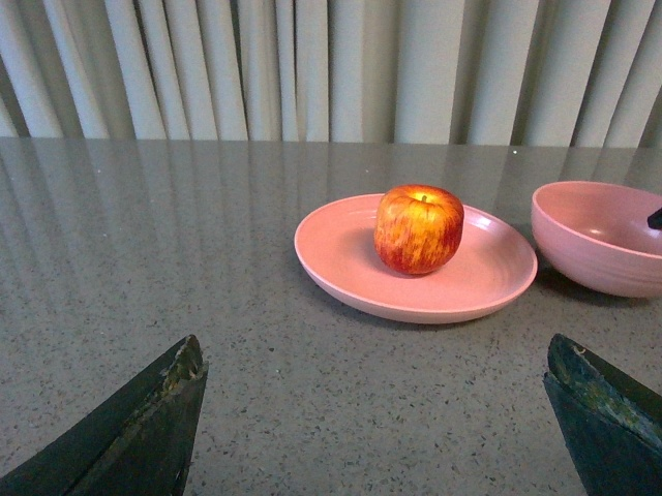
[request] If this photo were cropped to just its left half, would most of the bowl @ (610, 226) survive the crop?
[reply] No.
[request] Which direction, right or left, do you sweep the apple @ (419, 216) to get it closer to the gripper, as the camera sees it?
[reply] Left.
[request] For a narrow frame that holds only half the photo, left or right, which half should go in so the part of the plate @ (492, 268) is excluded?
[reply] Left.
